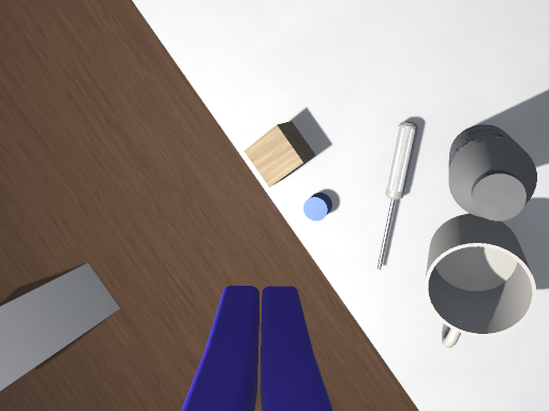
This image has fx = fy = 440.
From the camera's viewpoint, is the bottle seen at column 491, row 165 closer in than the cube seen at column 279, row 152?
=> yes
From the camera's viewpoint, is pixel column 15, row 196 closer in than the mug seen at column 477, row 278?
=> no
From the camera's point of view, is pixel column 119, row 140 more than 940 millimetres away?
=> yes
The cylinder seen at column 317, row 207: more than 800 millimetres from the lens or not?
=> no
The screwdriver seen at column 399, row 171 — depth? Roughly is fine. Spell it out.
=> four hundred forty-six millimetres
